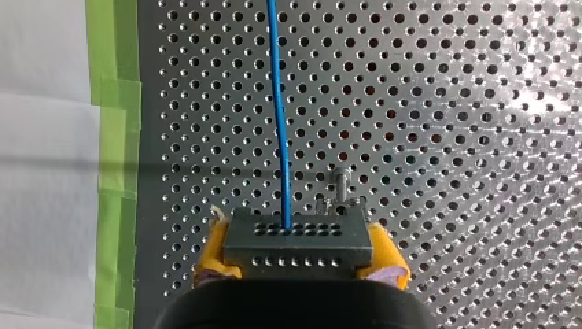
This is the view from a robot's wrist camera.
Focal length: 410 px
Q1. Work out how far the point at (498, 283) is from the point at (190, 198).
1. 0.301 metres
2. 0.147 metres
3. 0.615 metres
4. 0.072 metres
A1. 1

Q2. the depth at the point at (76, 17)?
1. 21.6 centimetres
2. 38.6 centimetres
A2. 2

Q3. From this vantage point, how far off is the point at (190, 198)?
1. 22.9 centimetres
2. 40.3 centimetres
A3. 2

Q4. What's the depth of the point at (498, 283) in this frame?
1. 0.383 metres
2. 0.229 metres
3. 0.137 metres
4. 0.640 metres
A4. 1

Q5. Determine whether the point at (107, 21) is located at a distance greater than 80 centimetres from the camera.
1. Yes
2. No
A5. 2

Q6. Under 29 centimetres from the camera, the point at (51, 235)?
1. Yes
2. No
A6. 2

